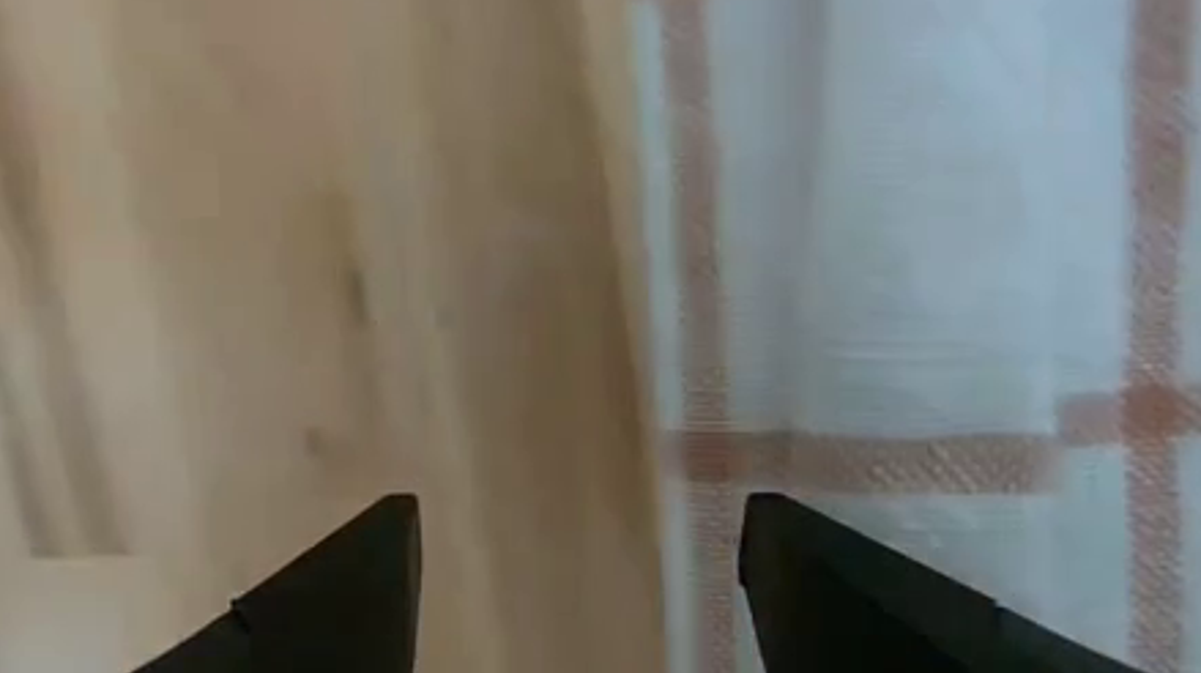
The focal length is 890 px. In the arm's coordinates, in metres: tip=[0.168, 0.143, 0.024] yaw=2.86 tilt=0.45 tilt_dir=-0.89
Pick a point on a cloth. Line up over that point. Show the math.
Cloth: at (923, 302)
Spot straight below the gripper: (645, 488)
Offset right in the picture ≈ 0.037 m
Offset up in the picture ≈ 0.030 m
Picture right, in the arm's axes = (cos(yaw), sin(yaw)) = (cos(2.86), sin(2.86)) = (-0.961, 0.278)
Picture up, in the arm's axes = (-sin(yaw), cos(yaw)) = (-0.278, -0.961)
Move = offset right * picture right + offset up * picture up = 0.037 * (-0.961, 0.278) + 0.030 * (-0.278, -0.961) = (-0.044, -0.019) m
New position = tip + move = (0.168, 0.143) + (-0.044, -0.019) = (0.124, 0.124) m
Length of the move = sqrt((-0.044)^2 + (-0.019)^2) = 0.048 m
Lined up before the move (within 0.02 m)? 0.048 >= 0.02, so no
